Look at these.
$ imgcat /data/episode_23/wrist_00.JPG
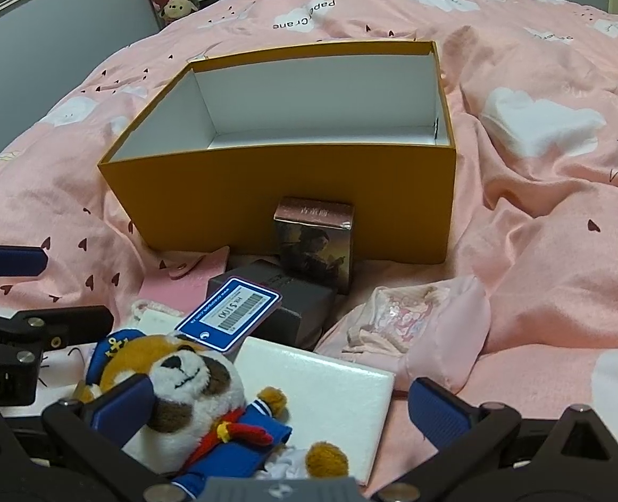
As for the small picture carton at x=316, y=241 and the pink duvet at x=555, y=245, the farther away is the small picture carton.
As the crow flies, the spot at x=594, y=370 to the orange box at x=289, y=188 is 24 centimetres.
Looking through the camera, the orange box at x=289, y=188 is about 30 centimetres away.
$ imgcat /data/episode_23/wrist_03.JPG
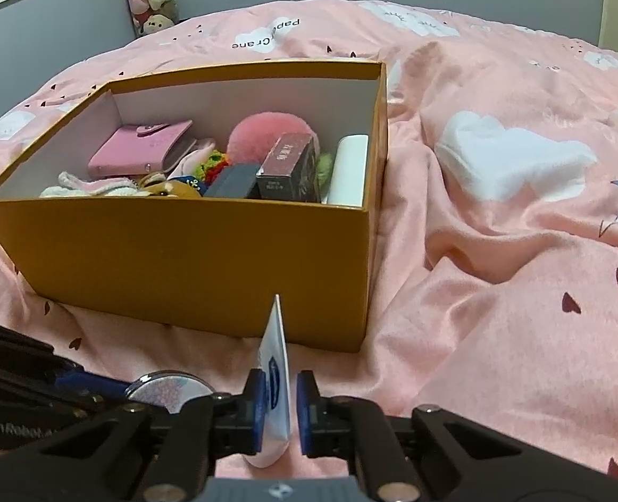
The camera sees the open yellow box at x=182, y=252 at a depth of 22 centimetres.
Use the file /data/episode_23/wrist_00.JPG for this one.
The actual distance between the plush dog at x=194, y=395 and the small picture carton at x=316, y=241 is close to 17 centimetres.
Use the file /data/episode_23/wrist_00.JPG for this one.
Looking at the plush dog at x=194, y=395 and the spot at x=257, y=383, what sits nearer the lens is the plush dog at x=194, y=395.
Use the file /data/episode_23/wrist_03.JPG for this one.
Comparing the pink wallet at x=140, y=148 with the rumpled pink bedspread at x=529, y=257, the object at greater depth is the pink wallet.
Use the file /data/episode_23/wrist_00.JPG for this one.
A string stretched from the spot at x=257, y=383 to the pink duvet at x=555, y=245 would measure 21 centimetres.
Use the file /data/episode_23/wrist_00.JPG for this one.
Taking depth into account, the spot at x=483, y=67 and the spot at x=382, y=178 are 30 centimetres apart.
